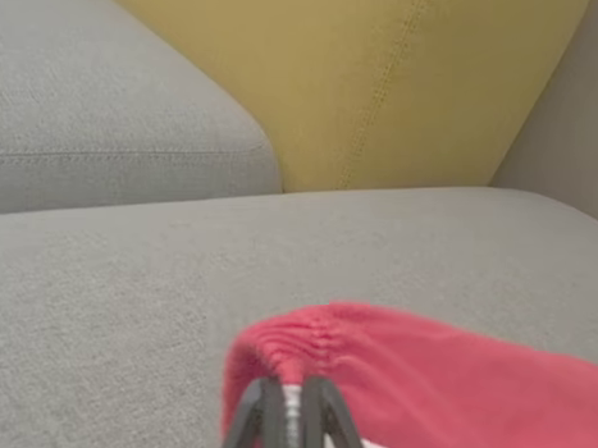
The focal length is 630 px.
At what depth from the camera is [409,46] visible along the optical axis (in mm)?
648

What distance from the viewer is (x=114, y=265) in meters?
0.32

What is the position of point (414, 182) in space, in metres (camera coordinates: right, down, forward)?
(0.135, -0.047, 0.759)

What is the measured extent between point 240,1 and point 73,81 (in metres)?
0.28

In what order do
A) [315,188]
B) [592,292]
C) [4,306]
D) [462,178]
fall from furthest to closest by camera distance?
1. [462,178]
2. [315,188]
3. [592,292]
4. [4,306]

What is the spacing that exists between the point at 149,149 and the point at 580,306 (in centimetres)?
37.2

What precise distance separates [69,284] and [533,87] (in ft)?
2.17

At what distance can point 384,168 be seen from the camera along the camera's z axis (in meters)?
0.72

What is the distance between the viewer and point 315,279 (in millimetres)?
360

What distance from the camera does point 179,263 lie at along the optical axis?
1.106ft

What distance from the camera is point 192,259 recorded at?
34.6 cm

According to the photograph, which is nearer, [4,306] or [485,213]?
[4,306]

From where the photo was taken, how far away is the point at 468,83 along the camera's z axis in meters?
0.71

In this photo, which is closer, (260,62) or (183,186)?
(183,186)

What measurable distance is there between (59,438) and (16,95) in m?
0.38

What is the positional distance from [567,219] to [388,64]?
0.25 m

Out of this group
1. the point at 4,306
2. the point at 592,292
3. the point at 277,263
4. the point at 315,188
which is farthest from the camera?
the point at 315,188

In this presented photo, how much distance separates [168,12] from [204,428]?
760 mm

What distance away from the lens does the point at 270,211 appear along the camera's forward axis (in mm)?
436

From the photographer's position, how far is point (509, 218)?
0.58m

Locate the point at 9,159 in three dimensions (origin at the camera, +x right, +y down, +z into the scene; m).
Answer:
(-0.216, -0.048, 0.478)

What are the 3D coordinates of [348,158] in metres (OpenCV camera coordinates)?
(0.054, -0.069, 0.699)
